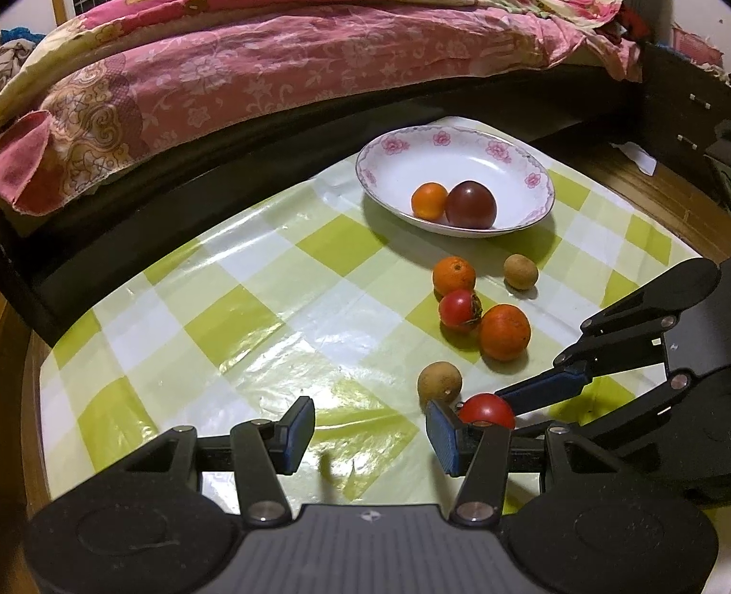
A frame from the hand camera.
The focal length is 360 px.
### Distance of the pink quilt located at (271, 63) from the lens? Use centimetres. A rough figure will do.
27 centimetres

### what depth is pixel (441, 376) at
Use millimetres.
183 millimetres

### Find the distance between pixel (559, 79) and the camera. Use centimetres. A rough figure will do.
56 centimetres

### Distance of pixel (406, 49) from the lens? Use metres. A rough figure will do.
0.34 metres

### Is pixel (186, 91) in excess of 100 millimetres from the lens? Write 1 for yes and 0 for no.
1

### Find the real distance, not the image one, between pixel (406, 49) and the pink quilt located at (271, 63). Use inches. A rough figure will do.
7 inches

